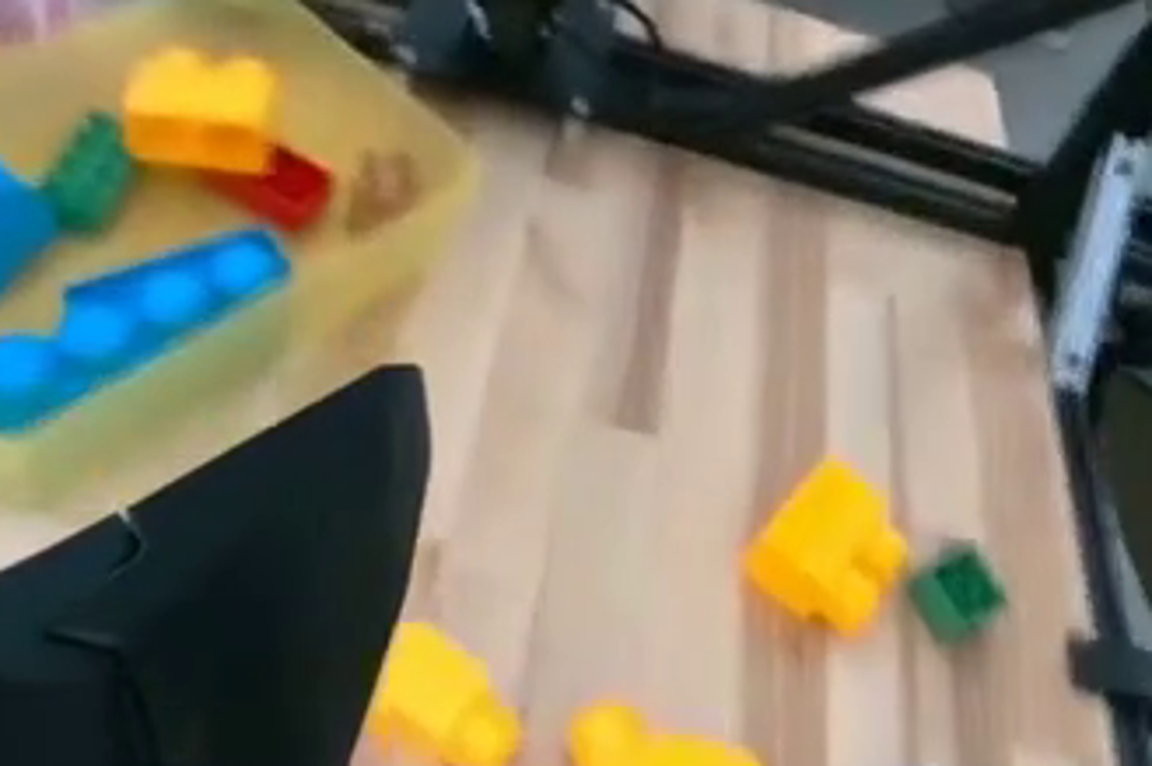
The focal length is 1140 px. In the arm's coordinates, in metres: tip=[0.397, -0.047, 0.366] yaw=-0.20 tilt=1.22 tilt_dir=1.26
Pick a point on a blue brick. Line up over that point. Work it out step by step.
Blue brick: at (134, 309)
Spot straight below the gripper: below the picture
Offset right in the picture ≈ -0.156 m
Offset up in the picture ≈ 0.254 m
Picture right, in the arm's axes = (cos(yaw), sin(yaw)) = (cos(-0.20), sin(-0.20)) = (0.980, -0.199)
Picture up, in the arm's axes = (-sin(yaw), cos(yaw)) = (0.199, 0.980)
Move = offset right · picture right + offset up · picture up = -0.156 · (0.980, -0.199) + 0.254 · (0.199, 0.980) = (-0.102, 0.280) m
Target = tip + move = (0.397, -0.047) + (-0.102, 0.280) = (0.295, 0.233) m
Distance to move = √((-0.102)² + 0.280²) = 0.298 m
Lined up already (within 0.02 m)? 0.298 ≥ 0.02, so no
